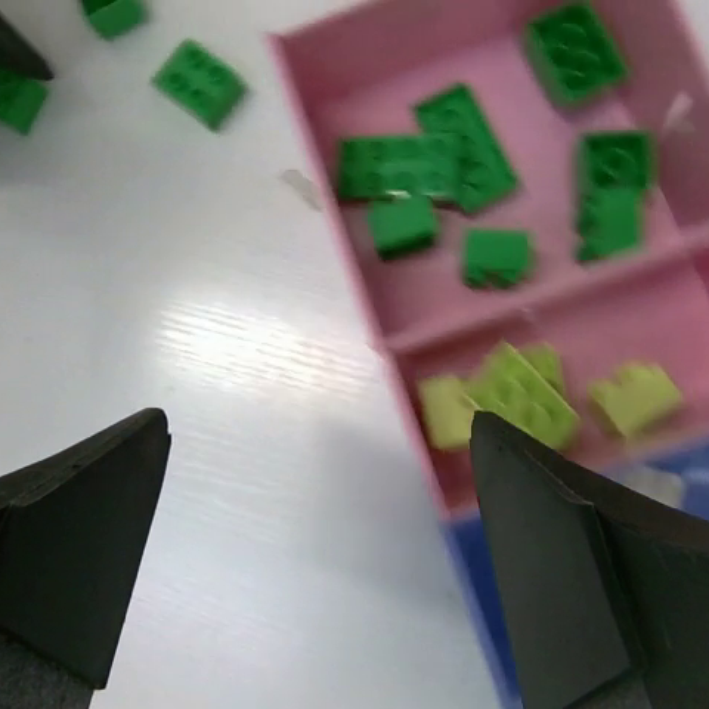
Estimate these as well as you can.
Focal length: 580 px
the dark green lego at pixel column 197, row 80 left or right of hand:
left
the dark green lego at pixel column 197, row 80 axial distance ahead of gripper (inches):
9
